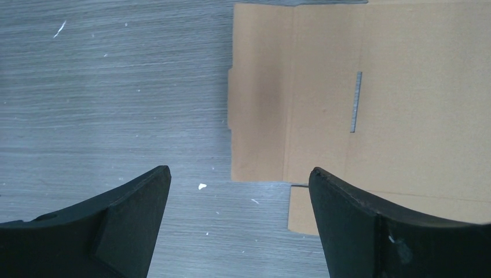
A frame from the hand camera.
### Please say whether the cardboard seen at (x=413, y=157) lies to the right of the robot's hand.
Yes

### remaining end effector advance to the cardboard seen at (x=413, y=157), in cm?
6

